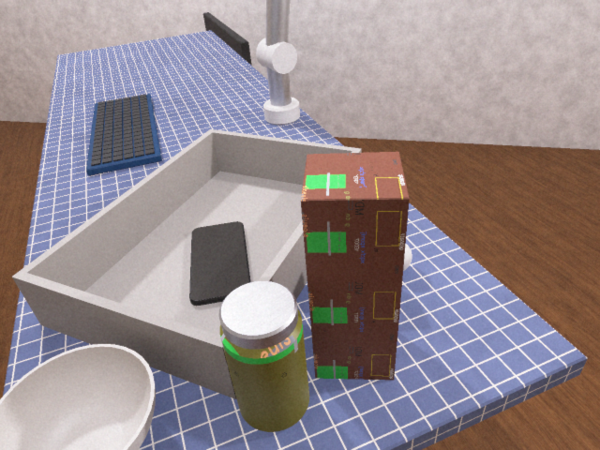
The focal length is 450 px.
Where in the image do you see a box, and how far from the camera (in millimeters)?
[354, 261], 343 millimeters

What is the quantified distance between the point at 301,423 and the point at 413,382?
112 millimetres

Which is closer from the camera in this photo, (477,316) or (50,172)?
(477,316)

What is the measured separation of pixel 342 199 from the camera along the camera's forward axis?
12.27 inches

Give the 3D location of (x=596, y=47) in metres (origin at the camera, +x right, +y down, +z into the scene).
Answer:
(1.522, -0.911, 2.316)

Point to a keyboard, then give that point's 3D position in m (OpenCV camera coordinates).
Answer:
(123, 135), at (-0.354, -0.180, 0.906)

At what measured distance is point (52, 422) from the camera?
1.324ft

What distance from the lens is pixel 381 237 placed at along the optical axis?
328mm

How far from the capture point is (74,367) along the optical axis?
0.419 meters

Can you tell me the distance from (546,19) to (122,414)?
8.723 feet

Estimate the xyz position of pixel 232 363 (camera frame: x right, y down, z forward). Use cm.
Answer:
(-5.1, 10.6, 34.6)

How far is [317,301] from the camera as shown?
0.372 m

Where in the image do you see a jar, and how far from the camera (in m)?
[265,354], 0.329 m

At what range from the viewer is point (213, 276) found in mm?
548

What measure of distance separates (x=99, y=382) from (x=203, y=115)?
693 millimetres

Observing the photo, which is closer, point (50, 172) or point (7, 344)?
point (50, 172)

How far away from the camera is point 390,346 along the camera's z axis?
398 mm

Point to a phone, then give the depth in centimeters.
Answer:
[217,262], 56.7 centimeters

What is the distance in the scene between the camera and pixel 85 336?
482mm

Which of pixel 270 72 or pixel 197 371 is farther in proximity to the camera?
pixel 270 72

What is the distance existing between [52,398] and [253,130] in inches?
24.66
